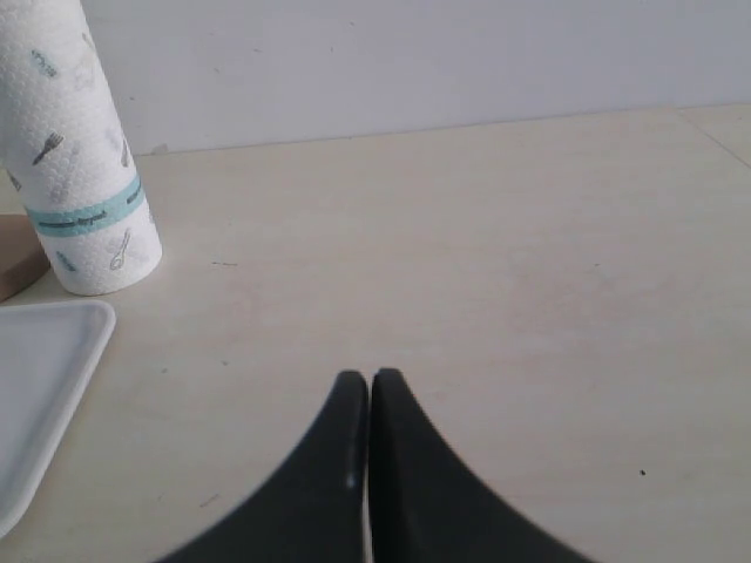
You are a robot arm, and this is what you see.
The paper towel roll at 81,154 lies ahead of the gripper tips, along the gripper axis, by 29.6 centimetres.
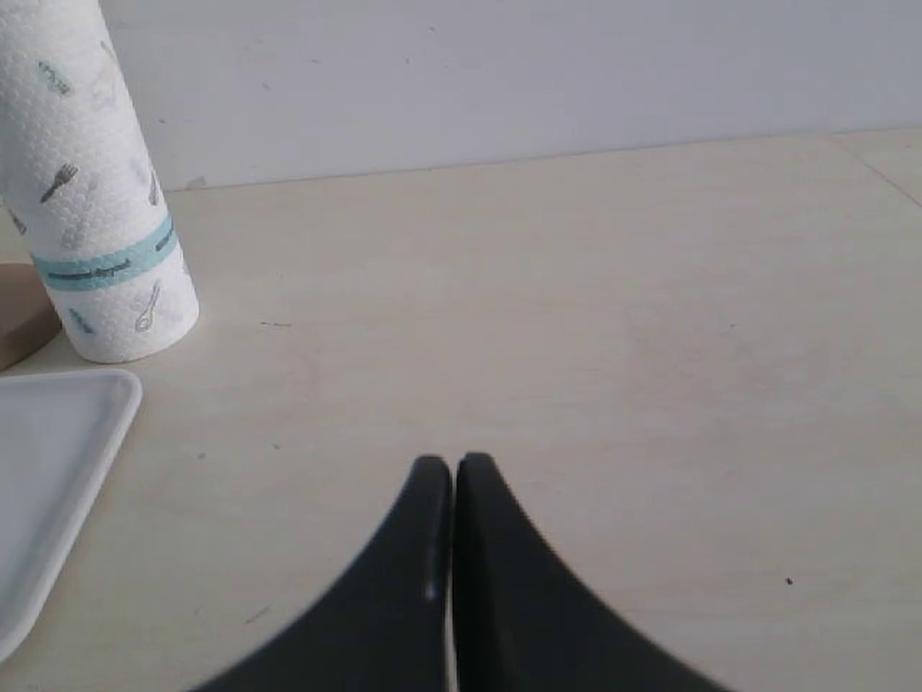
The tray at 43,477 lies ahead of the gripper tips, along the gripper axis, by 22.4 centimetres.
